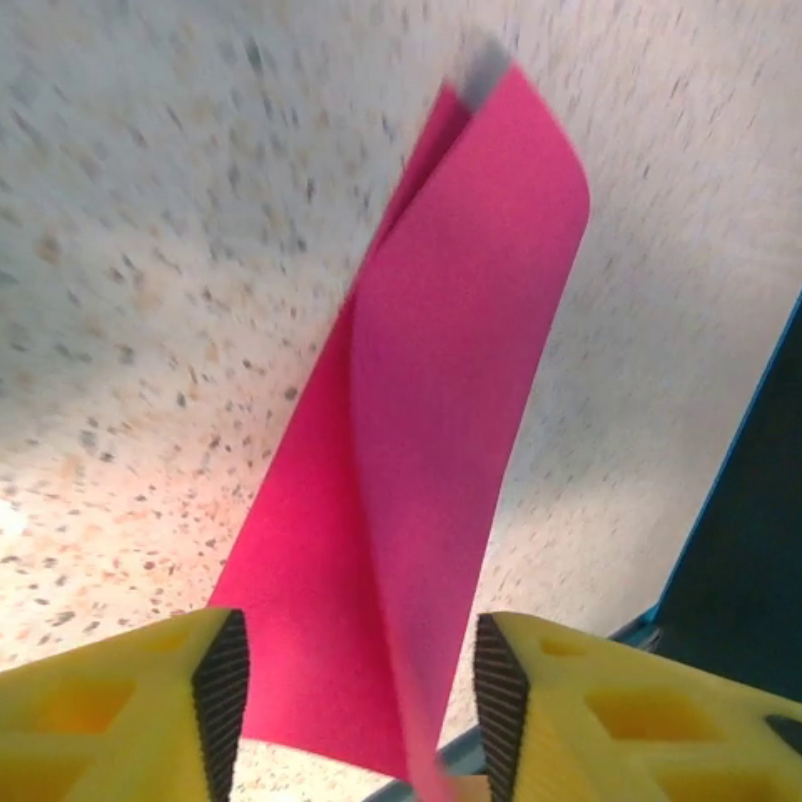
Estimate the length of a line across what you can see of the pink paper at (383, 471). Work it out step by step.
Actual size: about 20.8 cm
Endpoints: (316, 751), (470, 117)
Size in pixels = sqrt((470 - 316)^2 + (751 - 117)^2) = 652 px
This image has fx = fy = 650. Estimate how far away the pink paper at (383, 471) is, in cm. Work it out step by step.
Distance from the camera = focal length * actual size / size in pixels = 650 * 20.8 / 652 = 20.7 cm
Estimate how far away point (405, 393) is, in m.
0.19
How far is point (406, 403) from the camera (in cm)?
19.7
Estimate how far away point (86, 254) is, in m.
0.11
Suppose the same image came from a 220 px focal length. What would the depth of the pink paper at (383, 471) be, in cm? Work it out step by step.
Distance from the camera = focal length * actual size / size in pixels = 220 * 20.8 / 652 = 7.0 cm
